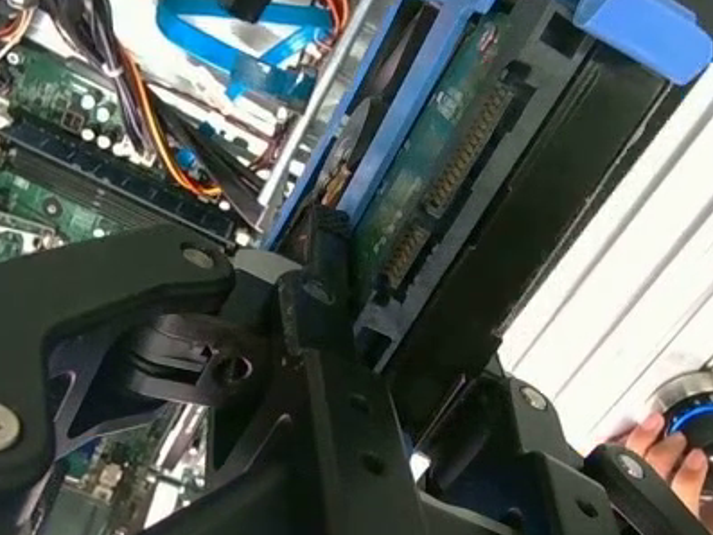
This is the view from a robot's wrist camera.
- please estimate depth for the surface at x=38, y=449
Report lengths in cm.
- About 6.5 centimetres.
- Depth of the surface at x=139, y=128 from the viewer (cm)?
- About 34.7 centimetres.
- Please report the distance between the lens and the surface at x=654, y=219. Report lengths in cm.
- About 44.2 centimetres.
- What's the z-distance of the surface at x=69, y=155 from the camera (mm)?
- About 383 millimetres.
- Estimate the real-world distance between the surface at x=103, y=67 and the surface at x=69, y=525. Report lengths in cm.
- About 30.0 centimetres.
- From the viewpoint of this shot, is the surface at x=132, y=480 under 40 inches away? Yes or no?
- Yes.
